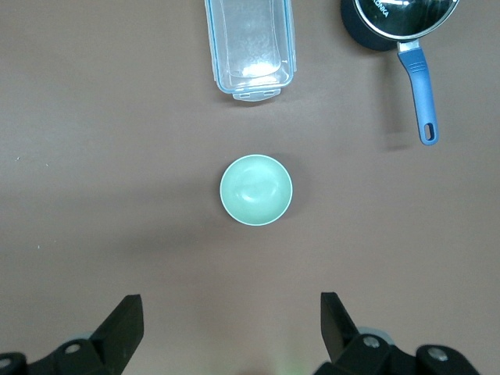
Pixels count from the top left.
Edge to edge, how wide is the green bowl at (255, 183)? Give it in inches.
5.5
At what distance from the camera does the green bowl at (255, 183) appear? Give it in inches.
23.6
